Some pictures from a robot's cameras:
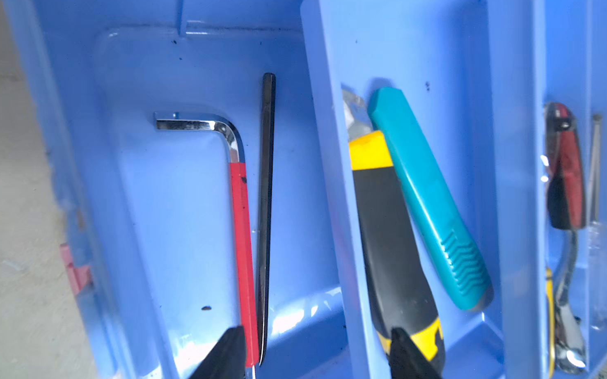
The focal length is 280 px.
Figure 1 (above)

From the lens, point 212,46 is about 17.8 cm away.
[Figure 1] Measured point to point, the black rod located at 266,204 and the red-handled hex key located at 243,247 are 3.1 cm apart.
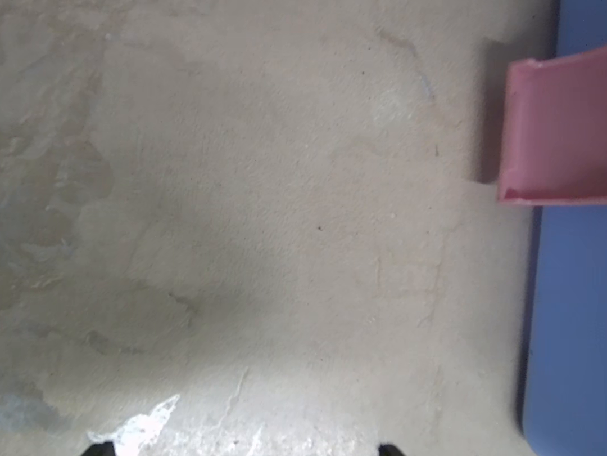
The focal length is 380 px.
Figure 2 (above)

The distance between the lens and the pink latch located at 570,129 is 14.7 cm.
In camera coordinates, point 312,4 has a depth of 14.1 cm.
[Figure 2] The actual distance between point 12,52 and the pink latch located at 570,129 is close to 18.3 cm.
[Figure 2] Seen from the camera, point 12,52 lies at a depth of 10.4 cm.
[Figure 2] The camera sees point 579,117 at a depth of 14.5 cm.
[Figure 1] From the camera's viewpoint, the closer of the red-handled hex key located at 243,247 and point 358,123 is point 358,123.
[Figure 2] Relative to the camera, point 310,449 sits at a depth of 14.4 cm.
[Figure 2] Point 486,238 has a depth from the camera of 17.3 cm.
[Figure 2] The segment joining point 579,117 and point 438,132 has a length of 4.3 cm.
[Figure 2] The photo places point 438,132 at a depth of 16.2 cm.
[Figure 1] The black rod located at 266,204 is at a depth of 19.7 cm.
